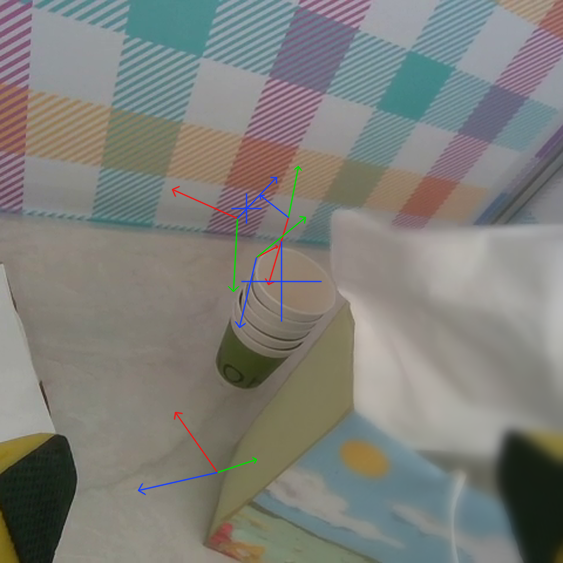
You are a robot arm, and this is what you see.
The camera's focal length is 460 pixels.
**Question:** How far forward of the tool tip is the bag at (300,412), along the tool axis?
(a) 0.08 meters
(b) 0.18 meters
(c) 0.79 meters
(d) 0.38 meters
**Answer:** b

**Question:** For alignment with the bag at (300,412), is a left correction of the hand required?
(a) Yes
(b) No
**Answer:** b

